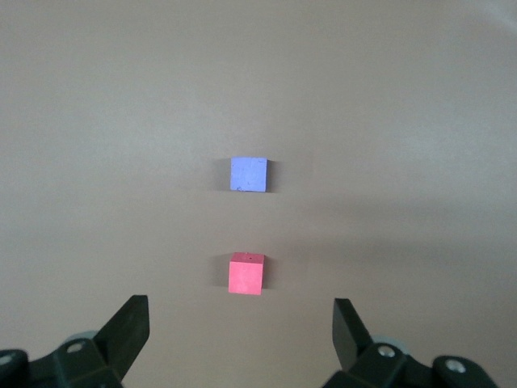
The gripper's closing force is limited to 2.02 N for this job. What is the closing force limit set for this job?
The closing force is limited to 2.02 N.

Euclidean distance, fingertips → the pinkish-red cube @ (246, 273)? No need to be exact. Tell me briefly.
I estimate 41 cm.

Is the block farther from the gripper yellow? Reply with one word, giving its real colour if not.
Blue

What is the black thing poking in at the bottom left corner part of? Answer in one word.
Gripper

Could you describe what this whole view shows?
Two small, brightly coloured cubes sit on a plain greyish surface, one beyond the other. Soft shadows fall to either side of them, and the black fingers of a gripper reach in from the bottom corners.

